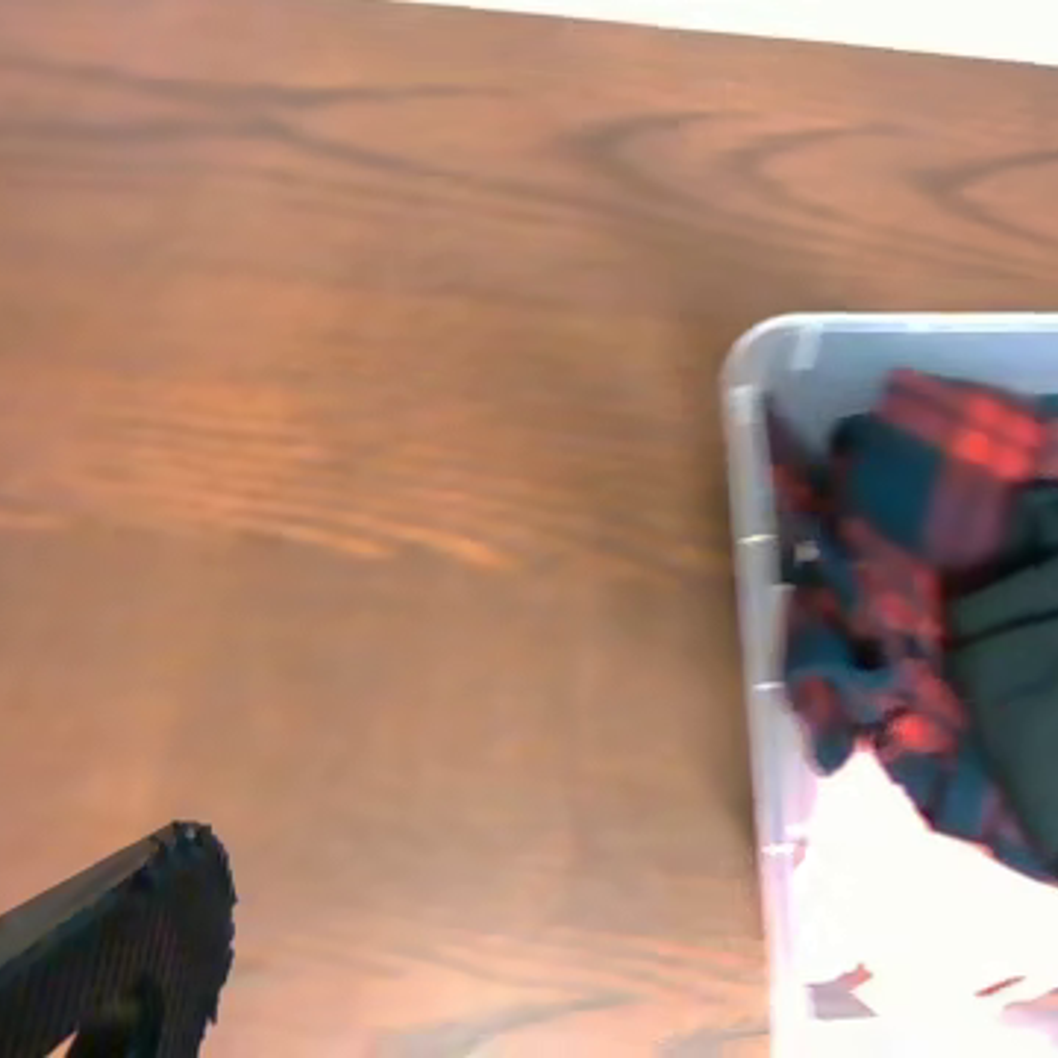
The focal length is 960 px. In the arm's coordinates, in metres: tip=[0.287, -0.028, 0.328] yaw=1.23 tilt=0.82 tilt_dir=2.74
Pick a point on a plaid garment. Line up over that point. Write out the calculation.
Plaid garment: at (889, 509)
Where the gripper would land: (609, 887)
Offset right in the picture ≈ 0.097 m
Offset up in the picture ≈ 0.129 m
Picture right, in the arm's axes = (cos(yaw), sin(yaw)) = (cos(1.23), sin(1.23)) = (0.334, 0.942)
Picture up, in the arm's axes = (-sin(yaw), cos(yaw)) = (-0.942, 0.334)
Move = offset right × picture right + offset up × picture up = 0.097 × (0.334, 0.942) + 0.129 × (-0.942, 0.334) = (-0.089, 0.134) m
Target = tip + move = (0.287, -0.028) + (-0.089, 0.134) = (0.198, 0.106) m
Length of the move = √((-0.089)² + 0.134²) = 0.161 m
Lined up to begin with (within 0.02 m)? 0.161 ≥ 0.02, so no
